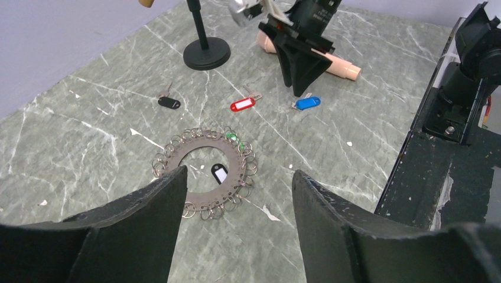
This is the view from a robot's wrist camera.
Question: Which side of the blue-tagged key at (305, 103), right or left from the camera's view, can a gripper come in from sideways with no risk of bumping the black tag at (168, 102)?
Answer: Right

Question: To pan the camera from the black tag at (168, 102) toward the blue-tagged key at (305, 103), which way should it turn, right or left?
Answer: Right

